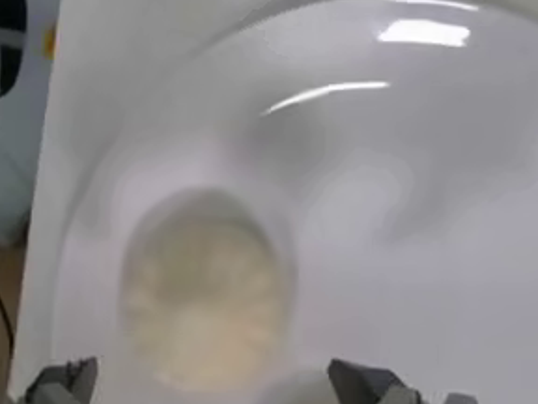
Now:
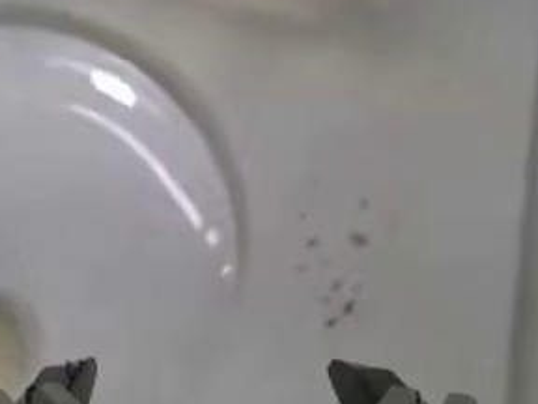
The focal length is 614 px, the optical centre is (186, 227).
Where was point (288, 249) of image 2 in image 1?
out of view
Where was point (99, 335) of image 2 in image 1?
out of view
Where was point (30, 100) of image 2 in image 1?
[391, 100]
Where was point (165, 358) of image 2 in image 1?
out of view
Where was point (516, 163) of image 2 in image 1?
out of view
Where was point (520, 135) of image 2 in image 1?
out of view
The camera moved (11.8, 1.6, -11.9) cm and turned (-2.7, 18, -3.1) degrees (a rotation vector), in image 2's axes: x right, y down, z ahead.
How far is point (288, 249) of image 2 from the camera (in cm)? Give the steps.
In image 1: out of view, so can't triangulate
Depth ≈ 48.2 cm
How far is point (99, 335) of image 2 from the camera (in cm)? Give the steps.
In image 1: out of view, so can't triangulate
Depth ≈ 44.6 cm
